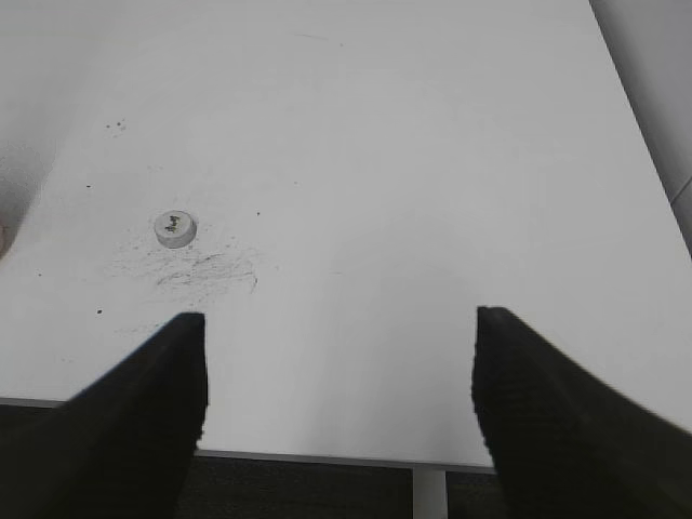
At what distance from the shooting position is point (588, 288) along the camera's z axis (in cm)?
40.1

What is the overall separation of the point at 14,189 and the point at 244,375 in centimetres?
26.0

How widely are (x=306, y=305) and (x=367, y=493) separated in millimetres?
758

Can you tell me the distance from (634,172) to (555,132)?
7.7cm

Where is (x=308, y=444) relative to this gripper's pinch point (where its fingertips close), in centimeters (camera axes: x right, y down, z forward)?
(-2.3, 10.1, 20.8)

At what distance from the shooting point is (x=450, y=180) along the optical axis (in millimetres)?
461

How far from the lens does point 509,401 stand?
0.10 m

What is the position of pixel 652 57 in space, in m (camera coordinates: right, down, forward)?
(0.303, -0.182, 0.534)

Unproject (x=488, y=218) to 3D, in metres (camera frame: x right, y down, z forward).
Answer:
(0.115, -0.017, 0.437)

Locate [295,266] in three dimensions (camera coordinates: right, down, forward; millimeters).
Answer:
(-40, 20, 405)

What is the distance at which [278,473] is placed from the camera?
1.02m

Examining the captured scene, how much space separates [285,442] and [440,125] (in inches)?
12.44

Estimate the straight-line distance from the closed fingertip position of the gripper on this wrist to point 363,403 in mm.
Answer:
238

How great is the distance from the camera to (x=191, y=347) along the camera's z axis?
107 millimetres

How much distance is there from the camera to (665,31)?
0.51 meters

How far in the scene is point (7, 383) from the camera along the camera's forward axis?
0.34 m

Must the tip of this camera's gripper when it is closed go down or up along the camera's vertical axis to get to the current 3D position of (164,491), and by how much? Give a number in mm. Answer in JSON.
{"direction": "down", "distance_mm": 20}

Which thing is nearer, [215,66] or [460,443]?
[460,443]

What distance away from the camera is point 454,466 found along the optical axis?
0.33 meters

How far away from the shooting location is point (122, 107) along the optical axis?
503 millimetres

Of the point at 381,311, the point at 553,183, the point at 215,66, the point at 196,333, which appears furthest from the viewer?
the point at 215,66

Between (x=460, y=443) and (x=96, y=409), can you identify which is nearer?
(x=96, y=409)

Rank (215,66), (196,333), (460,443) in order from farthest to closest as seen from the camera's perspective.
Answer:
(215,66) > (460,443) > (196,333)

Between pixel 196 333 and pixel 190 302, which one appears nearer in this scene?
pixel 196 333

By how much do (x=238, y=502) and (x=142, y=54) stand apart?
0.81 m

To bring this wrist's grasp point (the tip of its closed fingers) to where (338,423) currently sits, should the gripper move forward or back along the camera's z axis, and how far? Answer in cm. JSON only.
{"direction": "forward", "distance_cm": 21.6}

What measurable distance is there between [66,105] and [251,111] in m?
0.17
